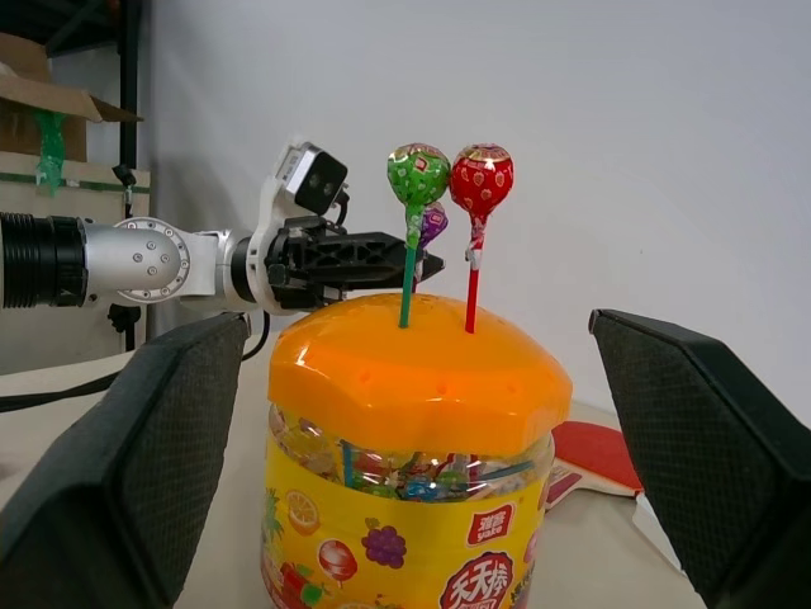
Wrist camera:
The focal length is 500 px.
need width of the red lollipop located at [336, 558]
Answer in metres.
It's about 0.018 m across.

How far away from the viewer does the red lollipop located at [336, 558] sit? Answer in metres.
It's about 0.215 m away.

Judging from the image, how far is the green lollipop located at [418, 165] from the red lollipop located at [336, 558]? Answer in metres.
Best guess: 0.171 m.

